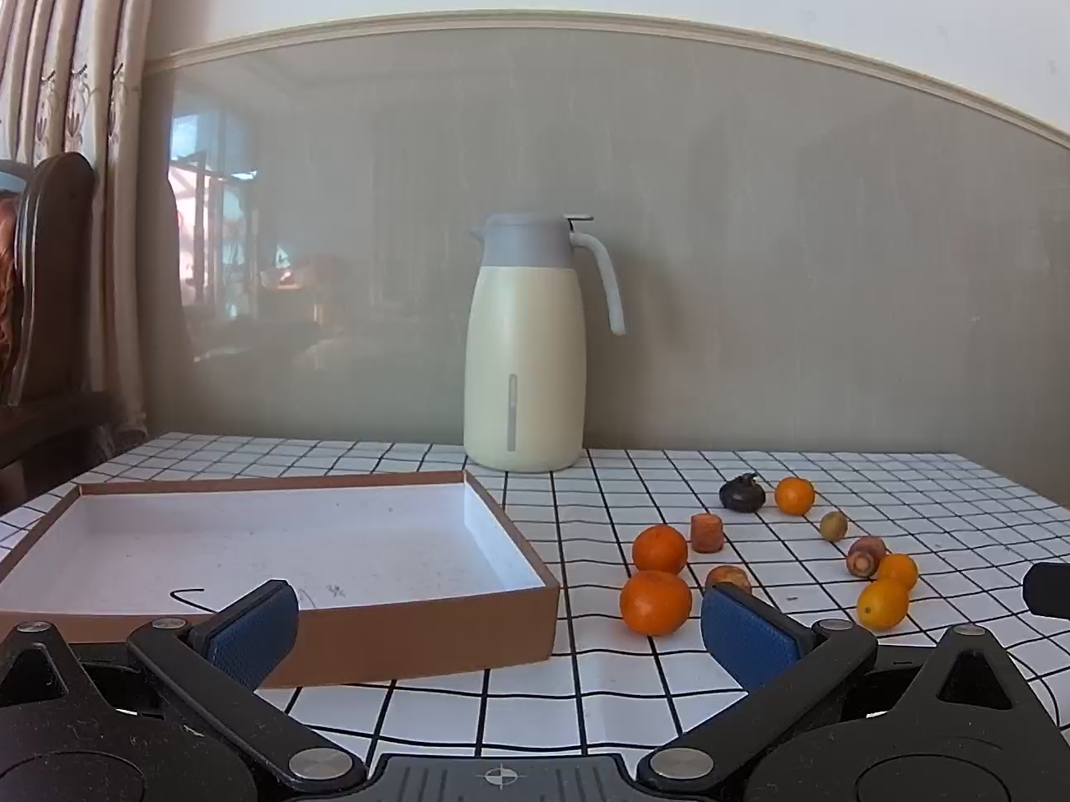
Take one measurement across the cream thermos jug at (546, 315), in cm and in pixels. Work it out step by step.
Physical size ≈ 27.1 cm
Endpoints: (538, 471), (552, 215)
Size in pixels = √((552 − 538)² + (471 − 215)²) = 256 px
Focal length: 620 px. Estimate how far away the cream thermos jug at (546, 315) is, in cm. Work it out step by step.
Depth = focal length × physical size ÷ size in pixels = 620 × 27.1 ÷ 256 = 65.6 cm
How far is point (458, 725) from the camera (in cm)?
26.9
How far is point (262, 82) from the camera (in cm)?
70.7
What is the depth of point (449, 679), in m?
0.307
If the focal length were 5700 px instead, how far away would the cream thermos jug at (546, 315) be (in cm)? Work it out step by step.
Depth = focal length × physical size ÷ size in pixels = 5700 × 27.1 ÷ 256 = 603.4 cm
